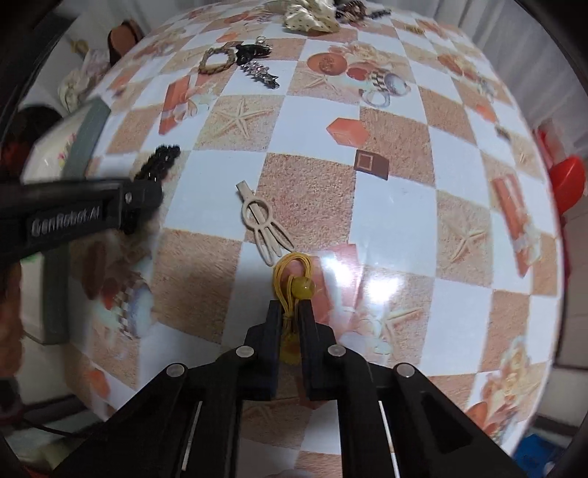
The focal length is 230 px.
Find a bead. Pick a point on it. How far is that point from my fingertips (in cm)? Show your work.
Where the fingertips would meet: at (290, 313), depth ≈ 12.9 cm
Bead: at (303, 286), depth ≈ 12.7 cm
Forward = object depth − fingertip depth = 12.7 − 12.9 = -0.2 cm
Right of the fingertips ≈ 0.7 cm
Down from the fingertips ≈ -1.6 cm
Total distance = √(forward² + right² + down²) = √((-0.2)² + 0.7² + (-1.6)²) = 1.8 cm
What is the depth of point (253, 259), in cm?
13.8
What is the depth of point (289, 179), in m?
0.147
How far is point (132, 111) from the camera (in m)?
0.182
